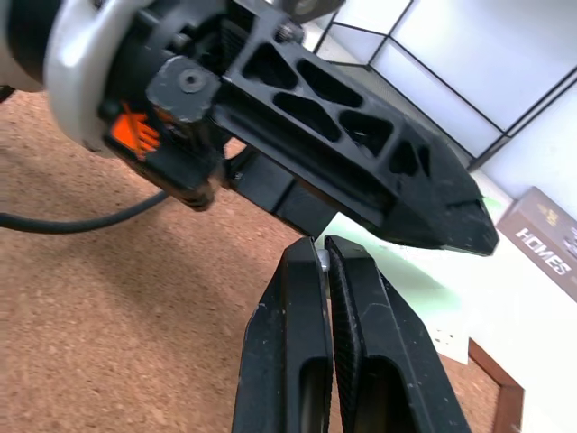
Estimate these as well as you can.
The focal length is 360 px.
Which is closest to the camera between the spot at pixel (35,20) and the spot at pixel (169,315)? the spot at pixel (35,20)
Could you estimate how far the spot at pixel (258,345) is from the camera? 63 millimeters
How far does the camera sit from the spot at pixel (480,211)? 98 millimeters
In three-dimensional space, how far apart are the spot at pixel (169,315) and the spot at pixel (35,20)? 128 millimeters
The spot at pixel (134,225) or the spot at pixel (526,164): which one is nearer the camera? the spot at pixel (134,225)
the depth at the spot at pixel (260,191)? 133 millimeters
Between the spot at pixel (258,345) and the spot at pixel (480,211), what's the distance? 73 millimeters
